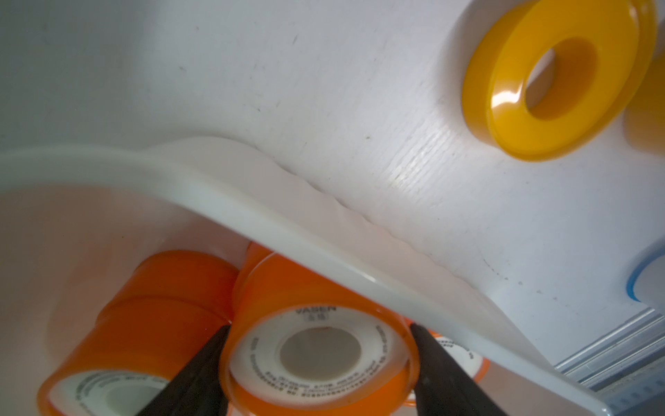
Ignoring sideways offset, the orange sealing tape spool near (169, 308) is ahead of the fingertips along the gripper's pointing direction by 9 mm.
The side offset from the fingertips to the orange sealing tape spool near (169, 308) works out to 69 mm to the left.
